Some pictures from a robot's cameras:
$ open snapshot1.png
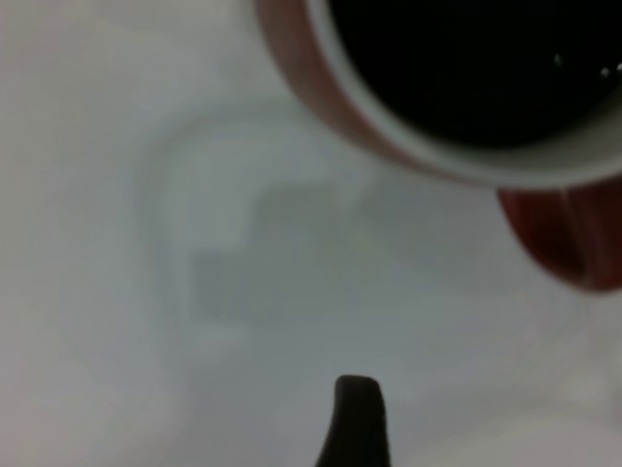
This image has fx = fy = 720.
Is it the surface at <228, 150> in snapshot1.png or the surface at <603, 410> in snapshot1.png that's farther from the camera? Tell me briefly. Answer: It would be the surface at <603, 410> in snapshot1.png.
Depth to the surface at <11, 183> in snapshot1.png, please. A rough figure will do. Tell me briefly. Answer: Maybe 22 cm.
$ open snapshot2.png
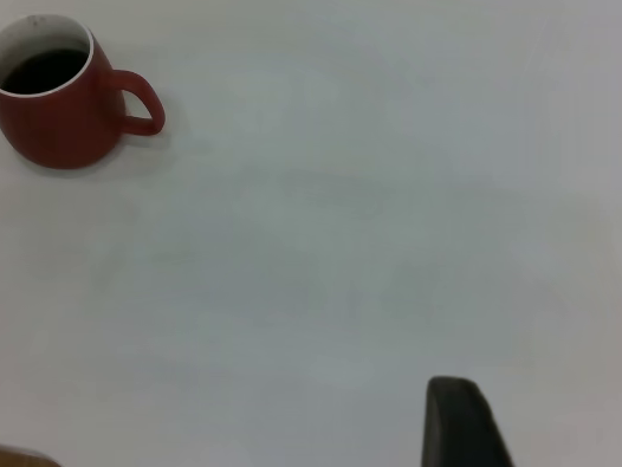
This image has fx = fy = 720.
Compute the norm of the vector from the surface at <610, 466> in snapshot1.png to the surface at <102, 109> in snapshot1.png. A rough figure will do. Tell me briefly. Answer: That's roughly 22 cm.
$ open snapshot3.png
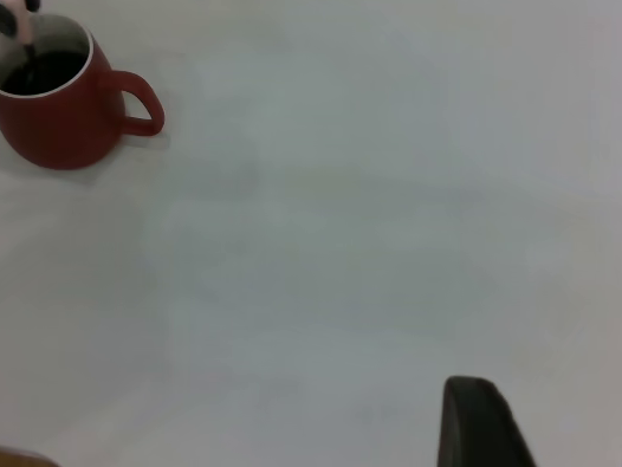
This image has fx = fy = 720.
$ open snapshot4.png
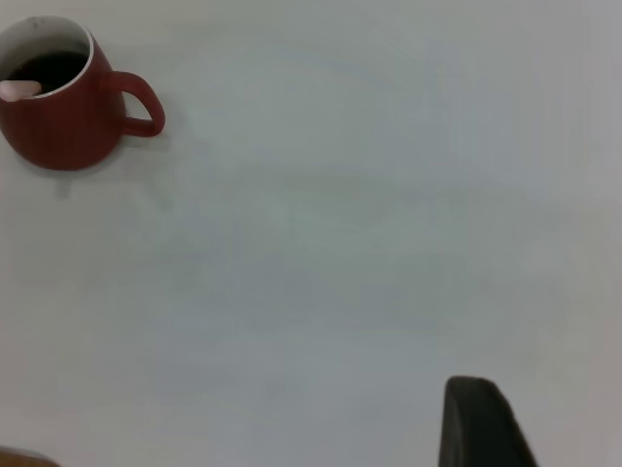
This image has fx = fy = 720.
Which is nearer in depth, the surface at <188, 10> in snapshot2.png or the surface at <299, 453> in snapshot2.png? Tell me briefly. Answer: The surface at <299, 453> in snapshot2.png is closer to the camera.
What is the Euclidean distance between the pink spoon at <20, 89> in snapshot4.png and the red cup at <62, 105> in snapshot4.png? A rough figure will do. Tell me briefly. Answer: Approximately 3 cm.
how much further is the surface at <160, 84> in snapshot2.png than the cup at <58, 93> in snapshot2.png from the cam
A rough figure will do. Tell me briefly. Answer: About 12 cm further away.
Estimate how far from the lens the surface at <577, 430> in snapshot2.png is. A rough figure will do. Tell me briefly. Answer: Close to 49 cm.
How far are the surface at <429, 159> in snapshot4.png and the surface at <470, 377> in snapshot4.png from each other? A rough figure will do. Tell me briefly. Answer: Close to 18 cm.
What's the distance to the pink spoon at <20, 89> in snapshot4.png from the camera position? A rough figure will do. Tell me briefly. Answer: It's roughly 51 cm from the lens.
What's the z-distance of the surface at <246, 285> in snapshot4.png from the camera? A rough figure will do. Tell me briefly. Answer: Approximately 53 cm.
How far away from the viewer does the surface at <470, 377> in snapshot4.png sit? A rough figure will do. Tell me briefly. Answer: I'd estimate 50 cm.
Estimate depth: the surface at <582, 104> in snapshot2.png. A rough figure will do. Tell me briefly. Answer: Its depth is about 62 cm.
